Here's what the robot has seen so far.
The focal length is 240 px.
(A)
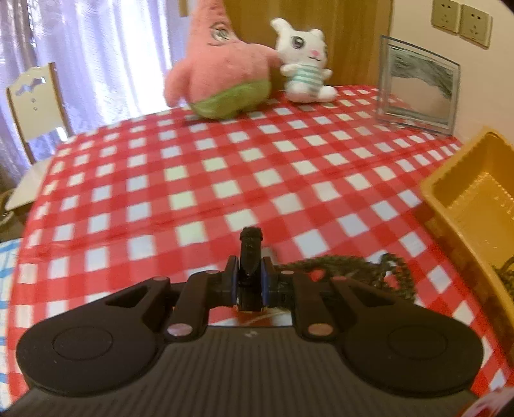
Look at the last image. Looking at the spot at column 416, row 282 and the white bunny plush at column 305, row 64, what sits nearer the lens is the spot at column 416, row 282.
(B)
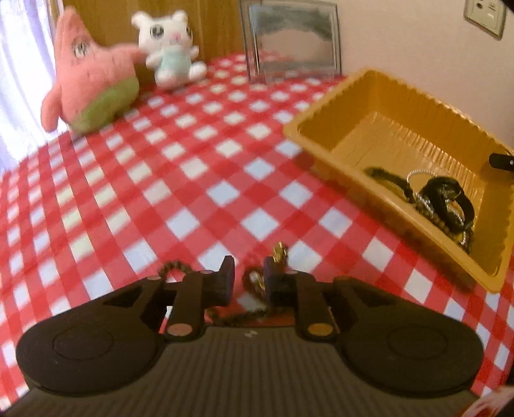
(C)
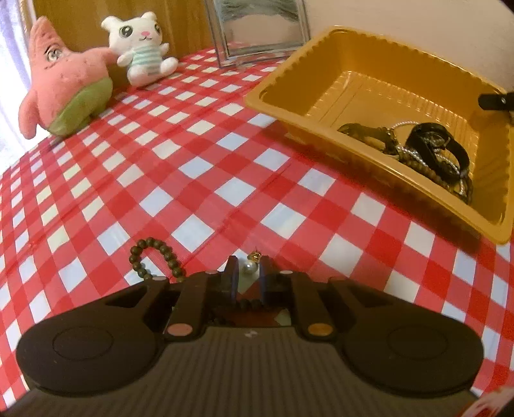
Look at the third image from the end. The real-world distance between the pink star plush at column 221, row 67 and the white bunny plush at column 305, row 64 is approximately 17.3 cm.
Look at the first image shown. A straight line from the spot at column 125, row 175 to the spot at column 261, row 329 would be 31.9 cm long.
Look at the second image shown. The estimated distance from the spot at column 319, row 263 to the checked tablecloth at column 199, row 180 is 16.2 cm.
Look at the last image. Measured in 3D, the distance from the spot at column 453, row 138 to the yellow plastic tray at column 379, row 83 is 14.4 cm.
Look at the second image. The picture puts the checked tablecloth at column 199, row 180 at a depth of 27.4 cm.
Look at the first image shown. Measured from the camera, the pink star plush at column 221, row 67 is 33.4 cm away.
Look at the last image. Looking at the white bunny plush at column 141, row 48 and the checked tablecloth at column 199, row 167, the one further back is the white bunny plush.
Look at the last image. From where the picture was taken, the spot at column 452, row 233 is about 16.7 cm away.
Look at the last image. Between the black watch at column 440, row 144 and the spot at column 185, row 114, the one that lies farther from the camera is the spot at column 185, row 114.
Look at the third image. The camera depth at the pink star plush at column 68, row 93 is 27.5 cm.
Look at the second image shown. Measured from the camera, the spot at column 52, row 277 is 18.8 cm away.
